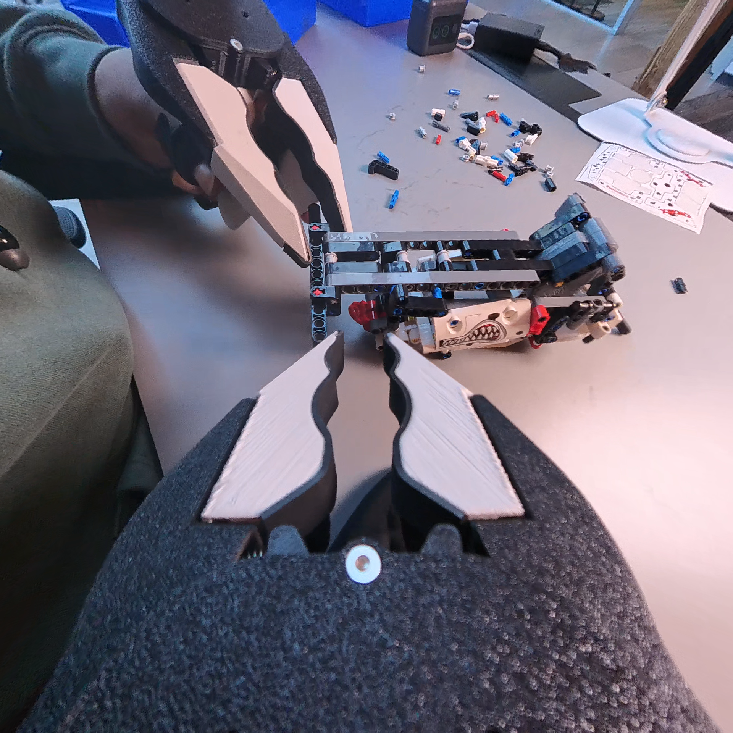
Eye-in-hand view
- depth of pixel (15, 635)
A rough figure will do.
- Maybe 124 mm.
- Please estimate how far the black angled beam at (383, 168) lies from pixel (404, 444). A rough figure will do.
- Around 331 mm.
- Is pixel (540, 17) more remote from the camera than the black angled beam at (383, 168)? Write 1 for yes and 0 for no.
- 1
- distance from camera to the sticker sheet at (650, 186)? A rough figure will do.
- The depth is 348 mm.
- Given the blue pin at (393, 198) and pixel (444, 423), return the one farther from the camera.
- The blue pin at (393, 198) is the more distant one.
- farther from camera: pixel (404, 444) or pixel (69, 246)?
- Farther: pixel (69, 246)
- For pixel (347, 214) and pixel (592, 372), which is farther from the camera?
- That would be pixel (592, 372).
